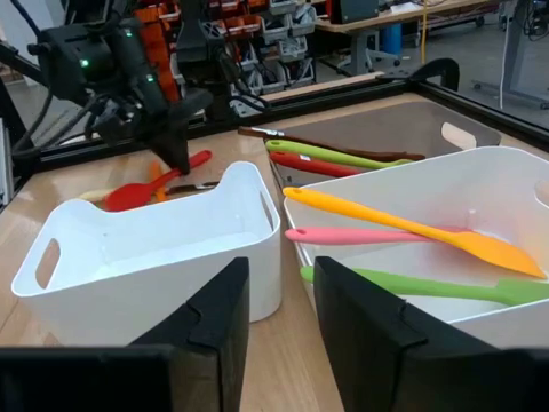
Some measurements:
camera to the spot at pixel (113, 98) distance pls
0.412 m

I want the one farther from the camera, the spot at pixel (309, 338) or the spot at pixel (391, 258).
the spot at pixel (391, 258)

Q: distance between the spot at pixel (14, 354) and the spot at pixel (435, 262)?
0.334 m

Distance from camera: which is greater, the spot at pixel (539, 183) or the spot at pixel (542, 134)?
the spot at pixel (542, 134)

